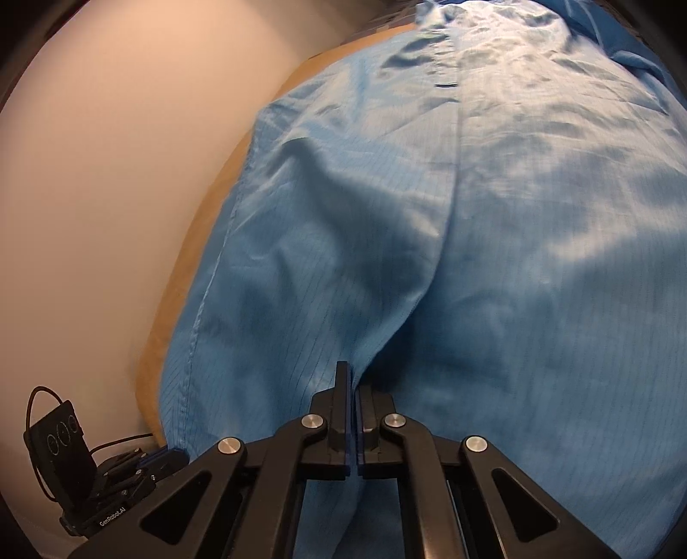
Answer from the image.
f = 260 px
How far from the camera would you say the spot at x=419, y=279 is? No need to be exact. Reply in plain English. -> The spot at x=419, y=279 sits 11 centimetres from the camera.
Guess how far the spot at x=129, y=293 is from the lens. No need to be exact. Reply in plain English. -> The spot at x=129, y=293 lies at roughly 30 centimetres from the camera.
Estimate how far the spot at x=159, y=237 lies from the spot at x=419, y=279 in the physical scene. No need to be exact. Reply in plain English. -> distance from the spot at x=419, y=279 to the spot at x=159, y=237 is roughly 39 centimetres
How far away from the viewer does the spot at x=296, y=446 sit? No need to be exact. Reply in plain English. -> The spot at x=296, y=446 lies at roughly 7 centimetres from the camera.
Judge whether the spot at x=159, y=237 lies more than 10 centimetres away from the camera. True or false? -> True.
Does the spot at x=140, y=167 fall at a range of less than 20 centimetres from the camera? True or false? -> False.
